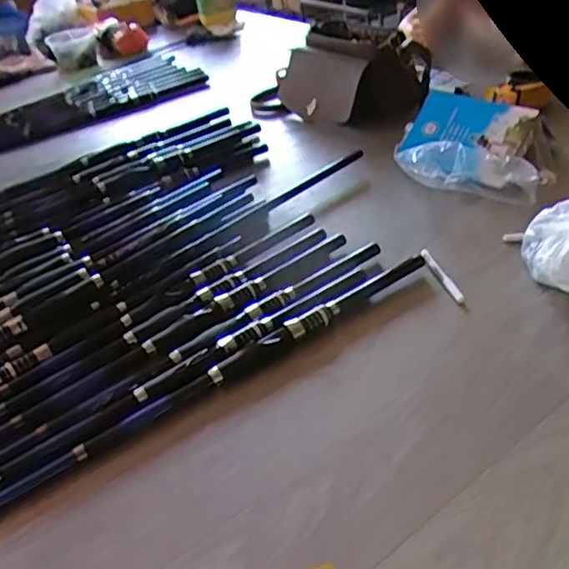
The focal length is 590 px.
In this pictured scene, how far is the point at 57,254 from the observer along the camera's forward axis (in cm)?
88.7

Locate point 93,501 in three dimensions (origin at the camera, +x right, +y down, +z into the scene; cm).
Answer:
(-19.4, 22.0, 59.5)

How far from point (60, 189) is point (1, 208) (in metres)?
0.10

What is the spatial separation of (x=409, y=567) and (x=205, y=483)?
0.694 ft

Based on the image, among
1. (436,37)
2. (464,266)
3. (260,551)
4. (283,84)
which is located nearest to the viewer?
(260,551)

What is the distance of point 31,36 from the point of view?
2.14 m

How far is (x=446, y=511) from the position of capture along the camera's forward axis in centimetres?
54.2

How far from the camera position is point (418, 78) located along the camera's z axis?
1.26 metres

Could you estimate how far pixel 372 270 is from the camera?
832 mm

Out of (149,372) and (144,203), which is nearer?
(149,372)

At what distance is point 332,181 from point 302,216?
0.11m

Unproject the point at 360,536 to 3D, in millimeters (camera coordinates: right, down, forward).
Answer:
(68, 228, 531)

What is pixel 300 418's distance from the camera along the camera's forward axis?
649 millimetres

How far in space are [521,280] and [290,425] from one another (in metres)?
0.39

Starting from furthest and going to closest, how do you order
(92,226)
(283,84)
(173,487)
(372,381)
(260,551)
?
(283,84), (92,226), (372,381), (173,487), (260,551)

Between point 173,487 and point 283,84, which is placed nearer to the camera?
point 173,487

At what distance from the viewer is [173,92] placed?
1509mm

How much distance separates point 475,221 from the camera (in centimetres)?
91.1

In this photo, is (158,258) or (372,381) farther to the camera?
(158,258)

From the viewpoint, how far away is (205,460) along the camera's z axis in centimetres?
61.7

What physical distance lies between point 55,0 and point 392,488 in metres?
2.31

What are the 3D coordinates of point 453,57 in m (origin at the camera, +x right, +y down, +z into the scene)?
(0.473, -0.637, 1.646)

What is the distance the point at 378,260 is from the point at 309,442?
1.067 ft
